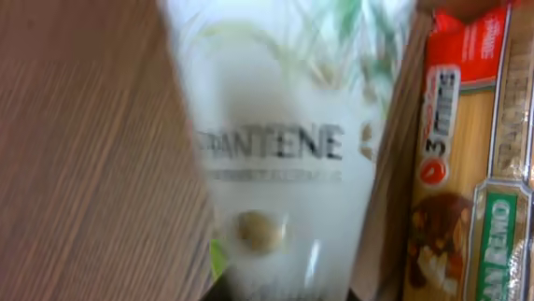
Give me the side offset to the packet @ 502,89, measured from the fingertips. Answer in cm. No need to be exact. Right 12 centimeters
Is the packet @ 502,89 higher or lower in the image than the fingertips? Higher
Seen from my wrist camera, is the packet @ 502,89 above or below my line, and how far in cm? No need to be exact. Up 4 centimeters
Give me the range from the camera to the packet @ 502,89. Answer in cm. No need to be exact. Around 16 centimeters
